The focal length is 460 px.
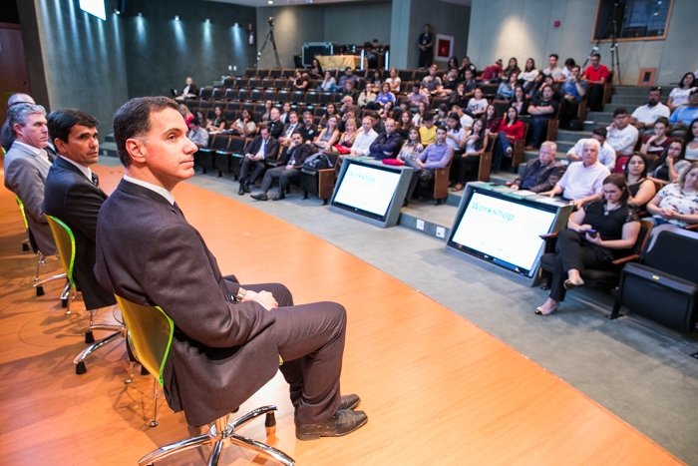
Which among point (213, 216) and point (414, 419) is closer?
point (414, 419)

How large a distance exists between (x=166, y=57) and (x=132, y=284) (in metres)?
14.1

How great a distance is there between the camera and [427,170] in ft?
17.9

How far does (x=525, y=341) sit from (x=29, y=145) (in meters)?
3.27

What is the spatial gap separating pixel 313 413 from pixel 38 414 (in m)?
1.18

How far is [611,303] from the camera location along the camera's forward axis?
3.32 metres

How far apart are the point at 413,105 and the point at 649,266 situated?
5.95 meters

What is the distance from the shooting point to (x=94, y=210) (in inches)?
79.3

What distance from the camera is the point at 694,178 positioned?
3469 millimetres

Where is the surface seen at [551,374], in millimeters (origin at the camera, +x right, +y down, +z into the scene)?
(1032, 720, 2320)

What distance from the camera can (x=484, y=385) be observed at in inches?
86.6

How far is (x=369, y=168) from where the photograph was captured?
538 centimetres

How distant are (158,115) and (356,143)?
17.2ft

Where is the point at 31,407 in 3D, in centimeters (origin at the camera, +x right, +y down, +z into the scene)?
(-135, 74, 194)

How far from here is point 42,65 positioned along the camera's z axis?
329 inches

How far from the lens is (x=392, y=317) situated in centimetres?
284

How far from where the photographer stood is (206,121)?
33.1ft

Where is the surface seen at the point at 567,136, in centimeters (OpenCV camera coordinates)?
(331, -146, 691)

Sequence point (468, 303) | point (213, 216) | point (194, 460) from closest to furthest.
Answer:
point (194, 460)
point (468, 303)
point (213, 216)

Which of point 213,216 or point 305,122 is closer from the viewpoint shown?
point 213,216

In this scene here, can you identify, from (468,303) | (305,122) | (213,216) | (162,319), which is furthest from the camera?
(305,122)

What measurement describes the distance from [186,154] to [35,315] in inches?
82.3

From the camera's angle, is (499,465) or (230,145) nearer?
(499,465)
